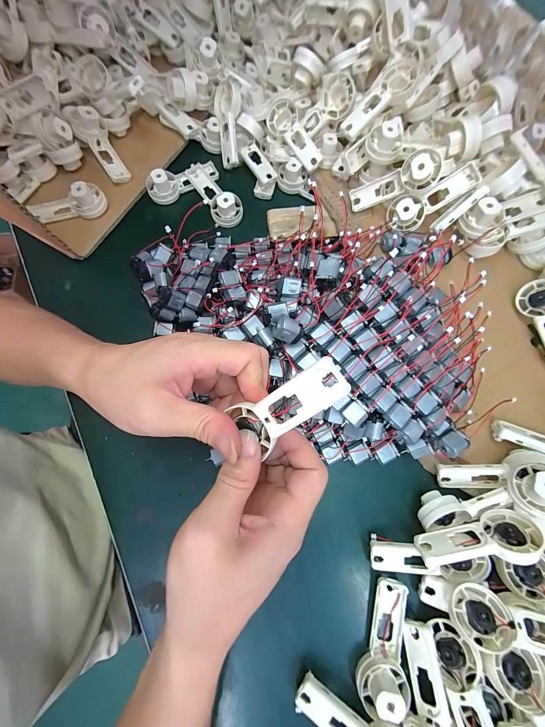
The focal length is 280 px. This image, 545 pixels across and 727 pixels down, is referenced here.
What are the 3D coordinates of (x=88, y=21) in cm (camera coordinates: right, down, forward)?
(-22.4, -41.6, 34.2)

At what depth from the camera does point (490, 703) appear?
8.39 inches

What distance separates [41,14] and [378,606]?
0.708 metres

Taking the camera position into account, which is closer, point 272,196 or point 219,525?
point 219,525

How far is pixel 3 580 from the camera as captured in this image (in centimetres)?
22.7

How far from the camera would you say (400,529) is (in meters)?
0.264

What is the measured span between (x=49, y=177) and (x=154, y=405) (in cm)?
39.6

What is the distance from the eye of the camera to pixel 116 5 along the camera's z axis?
0.379 m

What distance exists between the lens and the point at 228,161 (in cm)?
37.0

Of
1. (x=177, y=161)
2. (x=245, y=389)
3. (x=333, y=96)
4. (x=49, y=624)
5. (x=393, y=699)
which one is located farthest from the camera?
(x=177, y=161)

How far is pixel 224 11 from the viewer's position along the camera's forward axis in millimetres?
413

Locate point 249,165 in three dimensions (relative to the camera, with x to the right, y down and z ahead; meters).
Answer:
(-0.031, -0.262, 0.371)

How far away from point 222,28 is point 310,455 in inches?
24.11

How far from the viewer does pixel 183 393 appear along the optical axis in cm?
18.1

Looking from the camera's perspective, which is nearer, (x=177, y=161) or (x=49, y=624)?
(x=49, y=624)

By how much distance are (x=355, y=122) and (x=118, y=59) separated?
34.0 centimetres

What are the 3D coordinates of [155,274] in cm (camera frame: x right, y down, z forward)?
(-12.7, -9.7, 30.7)

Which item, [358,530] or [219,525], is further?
[358,530]

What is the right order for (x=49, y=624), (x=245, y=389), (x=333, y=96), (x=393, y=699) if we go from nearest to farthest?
(x=245, y=389)
(x=393, y=699)
(x=49, y=624)
(x=333, y=96)

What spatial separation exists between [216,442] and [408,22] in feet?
1.620

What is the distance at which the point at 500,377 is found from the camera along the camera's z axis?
30.0cm

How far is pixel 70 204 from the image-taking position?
1.146 ft

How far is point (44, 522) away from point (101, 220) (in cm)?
35.1
